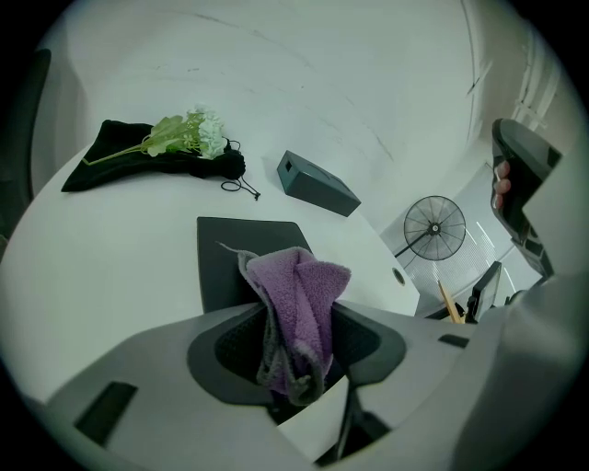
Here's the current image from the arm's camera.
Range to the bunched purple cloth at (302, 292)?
I'd say 10.0 cm.

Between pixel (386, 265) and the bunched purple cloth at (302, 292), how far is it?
Roughly 38.4 cm.

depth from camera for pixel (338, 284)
Estimated at 10.3 cm.

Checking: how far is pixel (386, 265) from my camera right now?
Depth: 37.0 cm.

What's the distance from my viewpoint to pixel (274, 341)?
About 8.9 cm.

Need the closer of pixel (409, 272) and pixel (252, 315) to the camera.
Pixel (252, 315) is closer to the camera.

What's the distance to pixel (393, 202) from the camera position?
The camera is 113.5 cm from pixel (393, 202).

